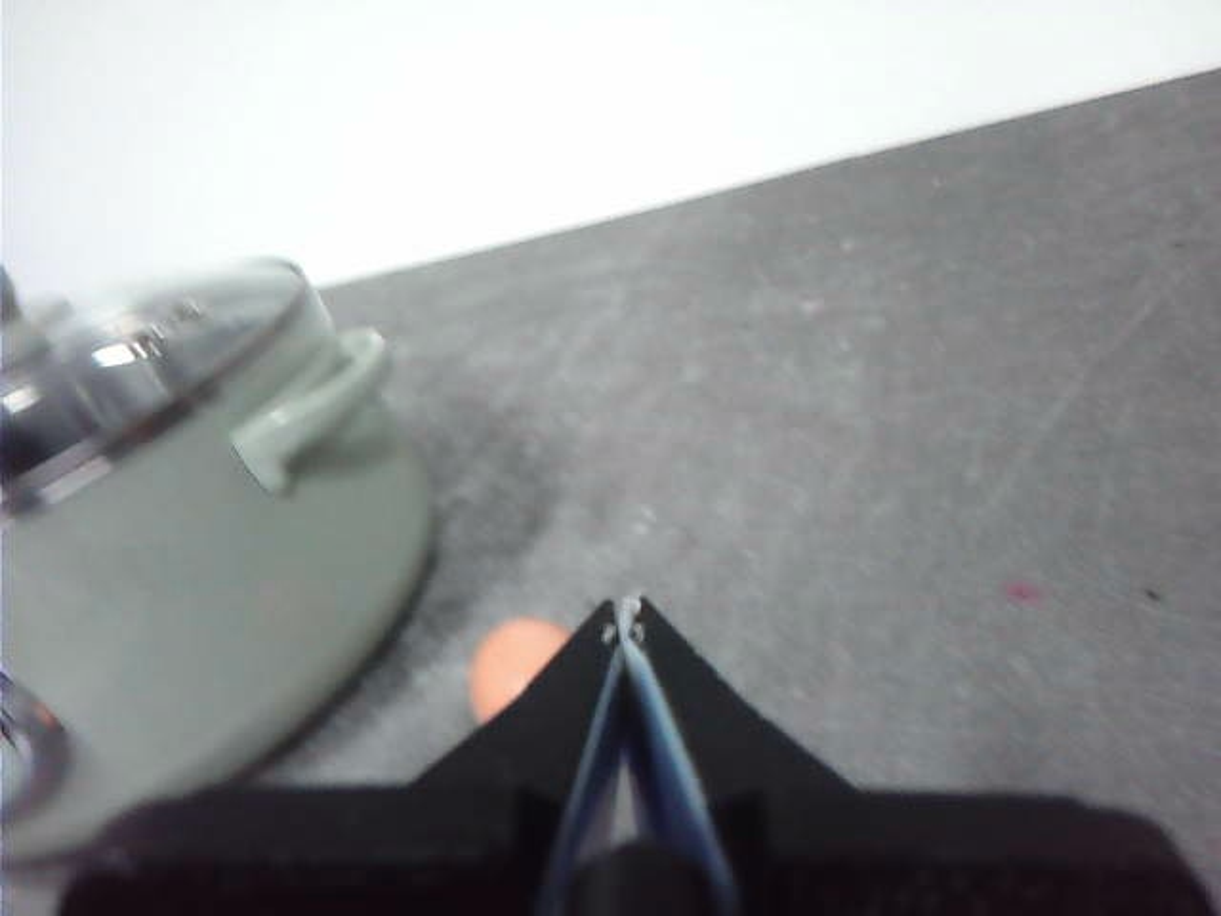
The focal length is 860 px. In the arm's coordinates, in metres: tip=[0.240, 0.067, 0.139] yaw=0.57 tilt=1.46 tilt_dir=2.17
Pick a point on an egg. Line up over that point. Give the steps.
Egg: at (517, 665)
Where the gripper would land: below the image
Error right in the image: about -0.062 m
Error up in the image: about 0.112 m
Image right, in the arm's axes = (cos(yaw), sin(yaw)) = (cos(0.57), sin(0.57)) = (0.842, 0.540)
Image up, in the arm's axes = (-sin(yaw), cos(yaw)) = (-0.540, 0.842)
Move = error right * image right + error up * image up = -0.062 * (0.842, 0.540) + 0.112 * (-0.540, 0.842) = (-0.113, 0.061) m
New position = tip + move = (0.240, 0.067) + (-0.113, 0.061) = (0.127, 0.128) m
Length of the move = sqrt((-0.113)^2 + 0.061^2) = 0.128 m
Lined up before the move (within 0.02 m)? 0.128 >= 0.02, so no
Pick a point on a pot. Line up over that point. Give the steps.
Pot: at (193, 537)
Where the gripper would land: below the image
Error right in the image: about -0.154 m
Error up in the image: about 0.132 m
Image right, in the arm's axes = (cos(yaw), sin(yaw)) = (cos(0.57), sin(0.57)) = (0.842, 0.540)
Image up, in the arm's axes = (-sin(yaw), cos(yaw)) = (-0.540, 0.842)
Move = error right * image right + error up * image up = -0.154 * (0.842, 0.540) + 0.132 * (-0.540, 0.842) = (-0.201, 0.028) m
New position = tip + move = (0.240, 0.067) + (-0.201, 0.028) = (0.039, 0.095) m
Length of the move = sqrt((-0.201)^2 + 0.028^2) = 0.203 m
Lined up before the move (within 0.02 m)? 0.203 >= 0.02, so no
